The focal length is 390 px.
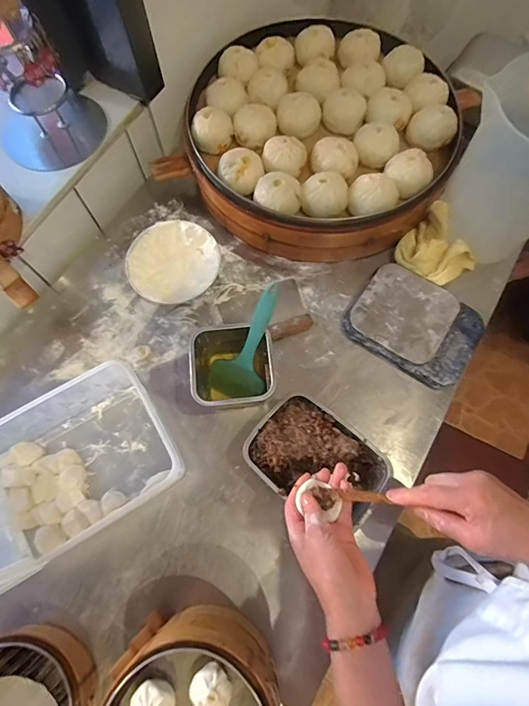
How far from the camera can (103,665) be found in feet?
1.701

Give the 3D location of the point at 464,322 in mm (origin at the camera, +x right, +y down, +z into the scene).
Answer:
(336, -52, 654)

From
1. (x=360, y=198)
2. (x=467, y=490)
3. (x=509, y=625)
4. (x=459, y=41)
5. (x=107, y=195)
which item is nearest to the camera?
(x=509, y=625)

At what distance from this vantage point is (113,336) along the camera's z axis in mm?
672

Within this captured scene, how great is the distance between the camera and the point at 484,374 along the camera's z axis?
57.39 inches

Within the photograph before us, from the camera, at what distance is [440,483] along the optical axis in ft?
1.373

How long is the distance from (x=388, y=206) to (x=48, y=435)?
0.666 metres

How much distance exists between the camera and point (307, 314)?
2.181 ft

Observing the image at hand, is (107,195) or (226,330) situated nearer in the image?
(226,330)

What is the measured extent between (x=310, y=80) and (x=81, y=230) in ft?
1.673

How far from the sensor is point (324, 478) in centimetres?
48.7

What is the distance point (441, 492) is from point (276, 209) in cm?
47.0

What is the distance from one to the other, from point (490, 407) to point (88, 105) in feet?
4.971

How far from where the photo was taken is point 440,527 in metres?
0.410

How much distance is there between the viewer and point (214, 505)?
579 mm

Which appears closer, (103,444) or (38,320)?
(103,444)

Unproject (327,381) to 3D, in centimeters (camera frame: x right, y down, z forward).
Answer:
(10.4, 4.7, 64.1)

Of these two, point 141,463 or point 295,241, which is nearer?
point 141,463

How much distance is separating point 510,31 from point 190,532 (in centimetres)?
140.4

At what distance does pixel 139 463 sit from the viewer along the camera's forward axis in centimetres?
60.1

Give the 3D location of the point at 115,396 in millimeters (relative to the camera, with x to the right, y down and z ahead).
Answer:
(-243, 71, 633)

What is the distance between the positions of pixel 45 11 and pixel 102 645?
970 mm

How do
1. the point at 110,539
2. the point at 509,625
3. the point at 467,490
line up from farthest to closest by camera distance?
the point at 110,539 → the point at 467,490 → the point at 509,625
